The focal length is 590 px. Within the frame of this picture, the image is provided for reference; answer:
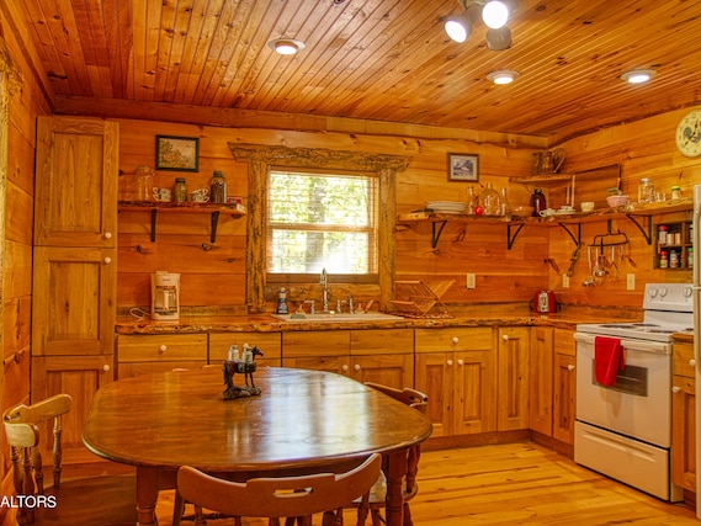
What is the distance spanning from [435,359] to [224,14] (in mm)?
2475

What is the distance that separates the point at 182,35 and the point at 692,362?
303 centimetres

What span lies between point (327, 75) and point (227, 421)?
2345 mm

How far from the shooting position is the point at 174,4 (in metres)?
2.55

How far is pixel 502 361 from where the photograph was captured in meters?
4.14

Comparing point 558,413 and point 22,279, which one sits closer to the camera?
point 22,279

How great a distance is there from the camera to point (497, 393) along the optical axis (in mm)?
4144

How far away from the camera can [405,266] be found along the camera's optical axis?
454cm

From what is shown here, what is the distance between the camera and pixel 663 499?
10.4 ft

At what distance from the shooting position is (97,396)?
2111mm

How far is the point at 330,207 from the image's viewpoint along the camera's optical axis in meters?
4.39

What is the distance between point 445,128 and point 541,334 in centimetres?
174

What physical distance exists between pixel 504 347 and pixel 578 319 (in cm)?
54

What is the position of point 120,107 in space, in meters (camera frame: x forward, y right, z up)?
(3.95, -1.54, 1.04)

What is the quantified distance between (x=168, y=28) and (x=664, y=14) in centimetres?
226

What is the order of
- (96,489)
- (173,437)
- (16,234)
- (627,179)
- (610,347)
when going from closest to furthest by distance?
(173,437)
(96,489)
(16,234)
(610,347)
(627,179)

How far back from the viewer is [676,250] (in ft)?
12.4

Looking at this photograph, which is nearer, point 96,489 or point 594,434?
point 96,489

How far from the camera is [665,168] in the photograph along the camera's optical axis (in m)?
3.92

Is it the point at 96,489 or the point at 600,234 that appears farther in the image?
the point at 600,234

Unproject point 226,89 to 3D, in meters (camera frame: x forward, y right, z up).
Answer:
(3.74, -0.79, 1.10)

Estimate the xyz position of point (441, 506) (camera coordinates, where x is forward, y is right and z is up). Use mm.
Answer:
(3052, 467, -1250)

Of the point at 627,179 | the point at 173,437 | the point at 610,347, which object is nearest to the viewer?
the point at 173,437
